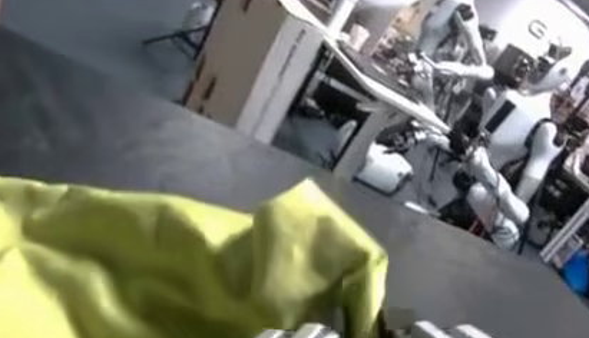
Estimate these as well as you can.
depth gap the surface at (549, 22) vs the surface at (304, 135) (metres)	2.65
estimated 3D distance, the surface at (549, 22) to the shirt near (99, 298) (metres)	6.95
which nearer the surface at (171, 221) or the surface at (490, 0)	surface at (171, 221)
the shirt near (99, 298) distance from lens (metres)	0.26
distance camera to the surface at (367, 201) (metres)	0.64
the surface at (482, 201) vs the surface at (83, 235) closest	surface at (83, 235)
